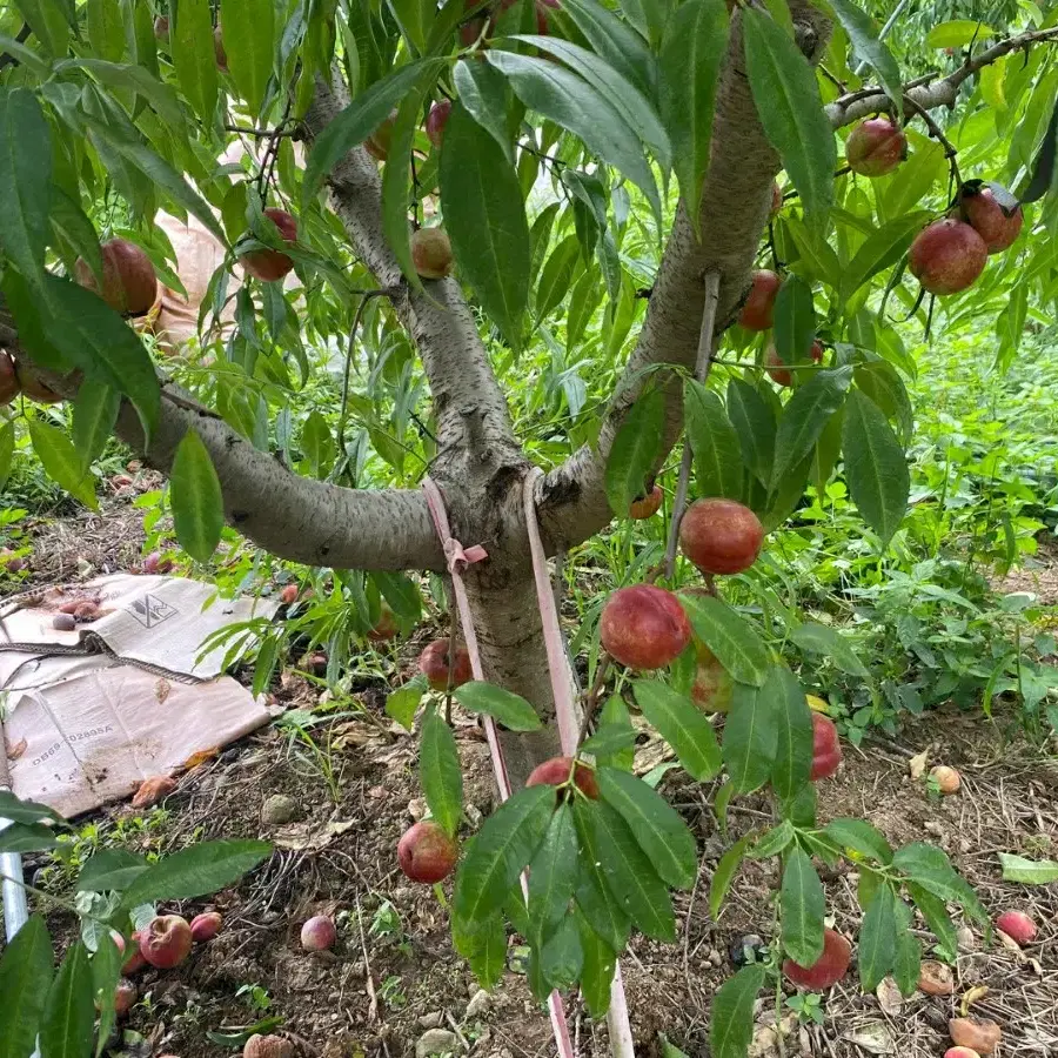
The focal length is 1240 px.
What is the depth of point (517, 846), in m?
0.776
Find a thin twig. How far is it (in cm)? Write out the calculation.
Pixel: (687, 448)
Opposite edges: (668, 577), (715, 272)
Size in pixels = √((715 − 668)² + (577 − 272)²) = 309 px
Physical size ≈ 22.0 cm
Distance = focal length × physical size ÷ size in pixels = 1240 × 22.0 ÷ 309 = 88.3 cm
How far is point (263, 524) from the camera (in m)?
1.044
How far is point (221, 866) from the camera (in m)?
0.852
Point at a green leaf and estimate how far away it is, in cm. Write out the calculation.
Pixel: (486, 220)
Opposite edges: (460, 65), (516, 349)
Size in pixels = √((516 − 460)² + (349 − 65)²) = 289 px
Physical size ≈ 15.8 cm
Distance = focal length × physical size ÷ size in pixels = 1240 × 15.8 ÷ 289 = 67.8 cm
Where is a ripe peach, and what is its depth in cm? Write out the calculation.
Pixel: (643, 627)
Opposite edges: (602, 615), (689, 640)
Size in pixels = √((689 − 602)² + (640 − 615)²) = 91 px
Physical size ≈ 5.9 cm
Distance = focal length × physical size ÷ size in pixels = 1240 × 5.9 ÷ 91 = 80.4 cm
